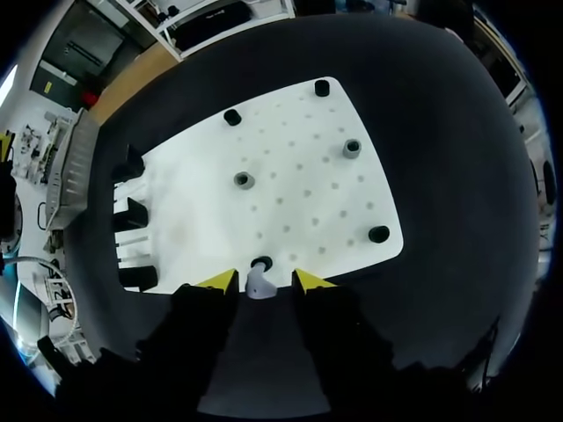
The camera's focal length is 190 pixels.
the surface at x=167, y=112 depth from viewpoint:
19.2 centimeters
nearer to lens (the surface at x=284, y=282 / the lavender earbud @ x=257, y=283):
The lavender earbud @ x=257, y=283
the surface at x=376, y=292 ↔ the lavender earbud @ x=257, y=283 distance:
8.8 centimeters
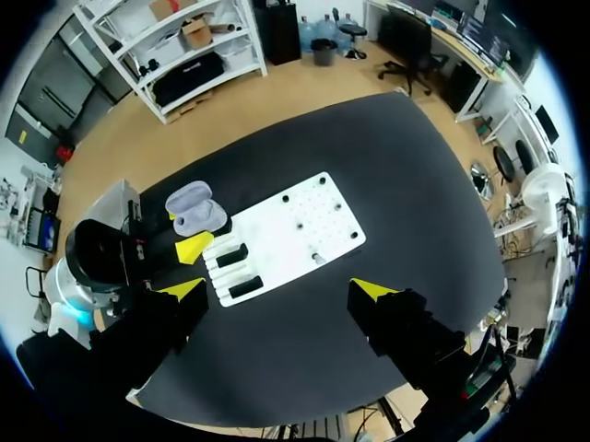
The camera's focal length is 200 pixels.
the case @ x=194, y=208 depth from viewpoint:
17.3 centimeters
nearer to lens (the surface at x=216, y=133 / the surface at x=362, y=237):
The surface at x=362, y=237
the surface at x=311, y=211 ↔ the case @ x=194, y=208 distance:
23.4 centimeters
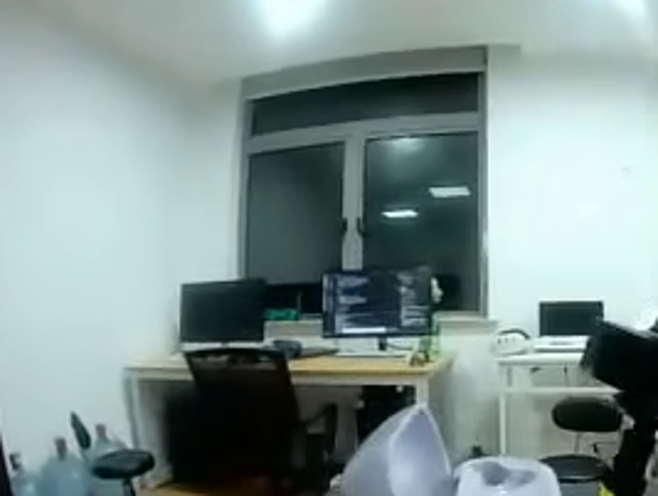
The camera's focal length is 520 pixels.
the surface at x=112, y=312 depth from viewpoint:
263.1 centimeters
nearer to lens (the surface at x=107, y=166 / the surface at x=361, y=80):
The surface at x=107, y=166
the surface at x=208, y=403 ↔ the surface at x=324, y=77 distance:
215.4 centimeters
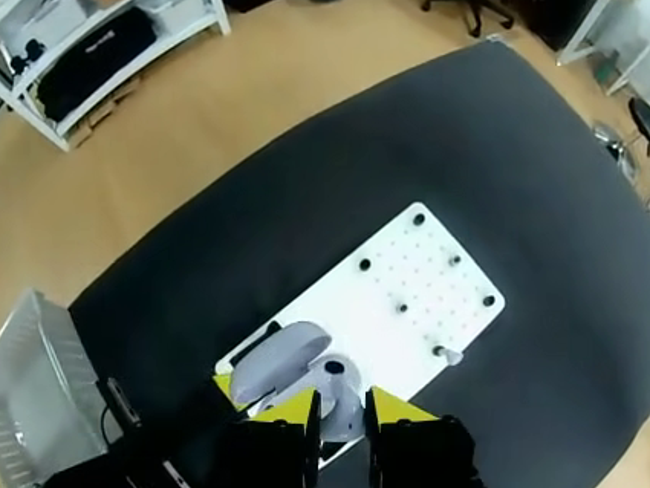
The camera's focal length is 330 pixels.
the surface at x=276, y=77 depth from viewpoint:
139.2 centimeters
the surface at x=413, y=237 ↔ the surface at x=276, y=77 distance:
135.2 centimeters
